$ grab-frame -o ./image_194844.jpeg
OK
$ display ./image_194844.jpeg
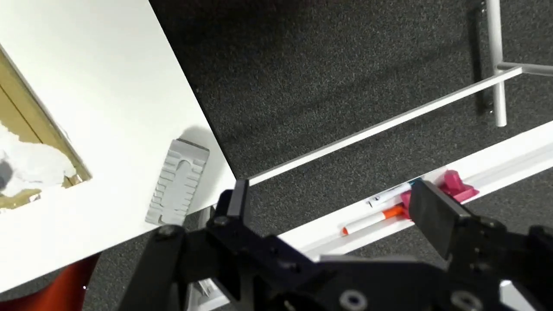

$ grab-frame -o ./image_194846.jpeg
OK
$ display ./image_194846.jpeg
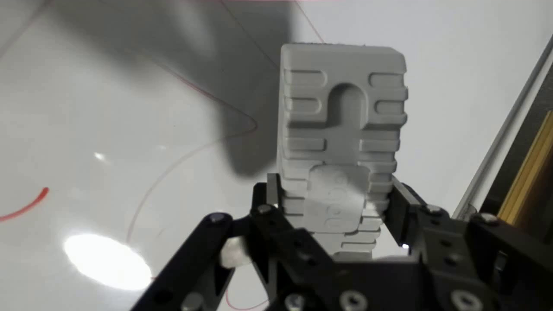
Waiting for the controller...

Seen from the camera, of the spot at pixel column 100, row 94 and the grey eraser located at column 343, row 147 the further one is the spot at pixel column 100, row 94.
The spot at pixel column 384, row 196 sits 15.4 centimeters from the camera.
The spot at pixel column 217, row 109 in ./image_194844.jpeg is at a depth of 119.8 centimeters.
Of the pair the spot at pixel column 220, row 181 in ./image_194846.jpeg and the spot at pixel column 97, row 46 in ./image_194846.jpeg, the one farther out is the spot at pixel column 220, row 181 in ./image_194846.jpeg.
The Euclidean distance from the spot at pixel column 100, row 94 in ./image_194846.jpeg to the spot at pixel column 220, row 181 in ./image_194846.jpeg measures 10.6 centimeters.
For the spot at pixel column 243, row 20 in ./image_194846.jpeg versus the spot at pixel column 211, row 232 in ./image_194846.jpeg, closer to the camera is the spot at pixel column 211, row 232 in ./image_194846.jpeg.
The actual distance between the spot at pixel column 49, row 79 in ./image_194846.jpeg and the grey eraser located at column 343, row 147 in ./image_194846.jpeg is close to 16.2 centimeters.
